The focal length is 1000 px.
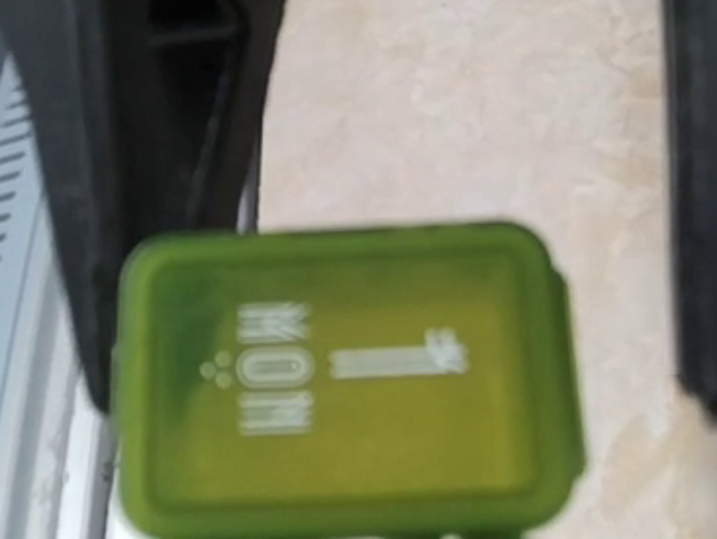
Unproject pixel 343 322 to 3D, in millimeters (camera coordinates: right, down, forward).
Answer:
(-1, 5, 87)

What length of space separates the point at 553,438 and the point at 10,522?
0.266 metres

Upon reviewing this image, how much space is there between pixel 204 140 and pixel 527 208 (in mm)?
198

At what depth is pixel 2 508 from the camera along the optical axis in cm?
31.0

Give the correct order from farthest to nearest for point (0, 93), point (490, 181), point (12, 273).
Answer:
1. point (0, 93)
2. point (12, 273)
3. point (490, 181)

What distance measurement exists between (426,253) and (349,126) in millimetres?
272

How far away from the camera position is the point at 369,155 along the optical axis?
0.345 meters

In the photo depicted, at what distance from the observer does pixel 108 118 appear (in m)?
0.097

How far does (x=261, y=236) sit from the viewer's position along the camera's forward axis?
90mm

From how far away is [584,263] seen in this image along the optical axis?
11.57 inches

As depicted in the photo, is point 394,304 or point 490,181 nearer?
point 394,304

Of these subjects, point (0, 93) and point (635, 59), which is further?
point (0, 93)

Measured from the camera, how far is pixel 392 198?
33.1 cm

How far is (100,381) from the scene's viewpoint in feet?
0.324

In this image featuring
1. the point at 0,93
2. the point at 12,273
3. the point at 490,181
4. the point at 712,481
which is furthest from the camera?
the point at 0,93

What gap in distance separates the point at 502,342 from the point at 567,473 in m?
0.012

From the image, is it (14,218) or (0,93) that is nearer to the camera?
(14,218)

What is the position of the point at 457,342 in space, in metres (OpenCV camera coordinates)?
(0.008, 0.006, 0.086)

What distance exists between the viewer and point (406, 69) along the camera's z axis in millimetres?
363

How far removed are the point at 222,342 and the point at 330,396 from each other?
11mm

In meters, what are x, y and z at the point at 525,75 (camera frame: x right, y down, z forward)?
(0.059, -0.067, 0.342)

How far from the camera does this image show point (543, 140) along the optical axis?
32.4 centimetres

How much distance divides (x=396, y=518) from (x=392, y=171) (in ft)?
0.861
